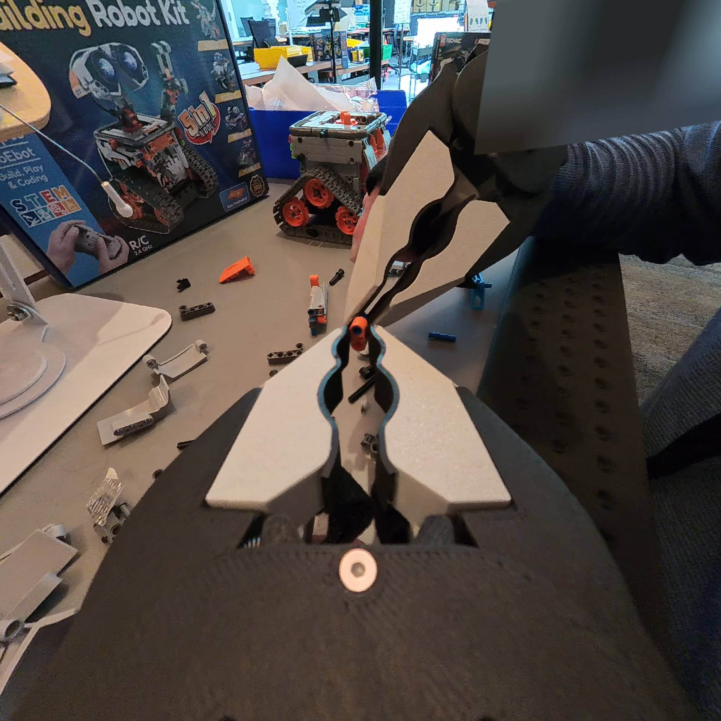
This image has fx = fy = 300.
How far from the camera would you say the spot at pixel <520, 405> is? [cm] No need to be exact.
20 cm

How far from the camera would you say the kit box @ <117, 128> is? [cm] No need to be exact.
32 cm

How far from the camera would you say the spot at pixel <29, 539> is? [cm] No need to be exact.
16 cm

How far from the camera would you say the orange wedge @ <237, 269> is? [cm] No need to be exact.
34 cm

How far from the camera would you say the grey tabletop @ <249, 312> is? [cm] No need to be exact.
31 cm

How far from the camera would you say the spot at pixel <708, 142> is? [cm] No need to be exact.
24 cm

